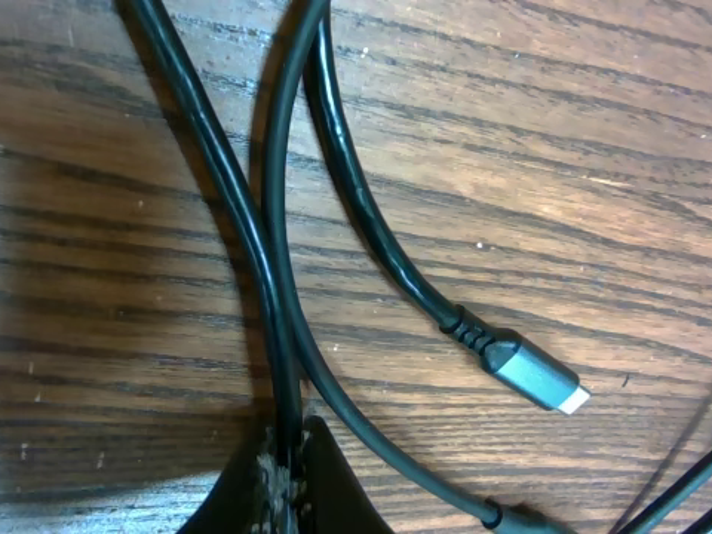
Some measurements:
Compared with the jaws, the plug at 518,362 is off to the right.
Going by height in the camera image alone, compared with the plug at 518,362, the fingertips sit lower.
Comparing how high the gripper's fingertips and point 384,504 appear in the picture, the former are higher.
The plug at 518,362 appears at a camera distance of 11 cm.
